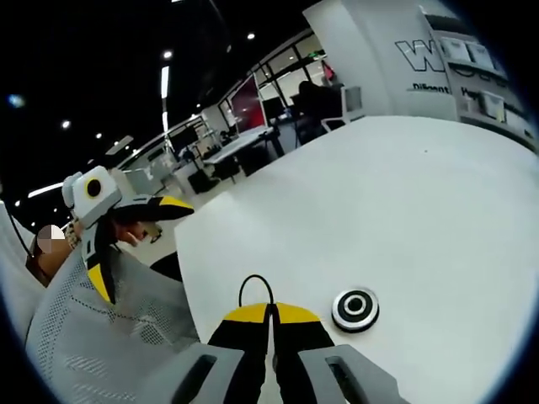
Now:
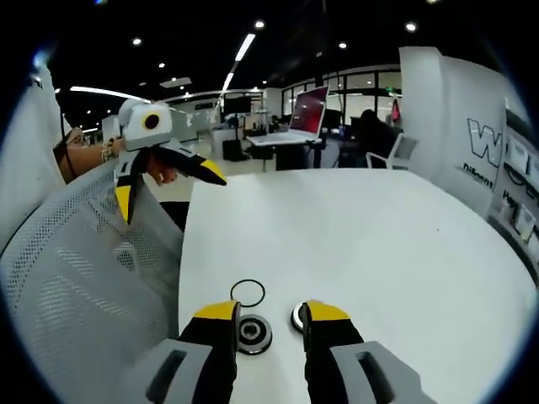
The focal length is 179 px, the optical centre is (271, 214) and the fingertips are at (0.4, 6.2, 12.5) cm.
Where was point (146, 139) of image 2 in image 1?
[97, 208]
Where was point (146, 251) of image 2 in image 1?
[162, 318]
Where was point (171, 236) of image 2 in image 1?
[172, 291]
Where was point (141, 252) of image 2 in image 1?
[160, 321]
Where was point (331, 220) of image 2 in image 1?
[319, 196]
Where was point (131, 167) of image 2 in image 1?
[94, 243]
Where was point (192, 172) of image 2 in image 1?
[156, 217]
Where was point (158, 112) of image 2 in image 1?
[95, 175]
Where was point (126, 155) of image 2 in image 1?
[87, 233]
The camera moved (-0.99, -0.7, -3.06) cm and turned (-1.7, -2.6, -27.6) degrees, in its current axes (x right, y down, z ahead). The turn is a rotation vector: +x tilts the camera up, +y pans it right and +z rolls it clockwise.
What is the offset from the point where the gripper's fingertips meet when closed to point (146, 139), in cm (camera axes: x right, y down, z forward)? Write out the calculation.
In image 1: (97, 208)
Lens distortion: too large to triangulate
Estimated depth ≈ 19.2 cm
Right of the camera ≈ -17.9 cm
Down from the camera ≈ -10.7 cm
Offset = (right, down, depth) − fingertips = (-17.9, -10.7, 19.2) − (0.4, 6.2, 12.5) = (-18.3, -16.9, 6.7) cm
Is that point where the fingertips would close? no
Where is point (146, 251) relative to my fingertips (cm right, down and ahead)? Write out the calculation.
In image 1: (162, 318)
Lens distortion: too large to triangulate
Estimated depth ≈ 21.0 cm
Right of the camera ≈ -18.3 cm
Down from the camera ≈ 5.4 cm
Offset = (right, down, depth) − fingertips = (-18.3, 5.4, 21.0) − (0.4, 6.2, 12.5) = (-18.7, -0.8, 8.5) cm
Is that point where the fingertips would close? no
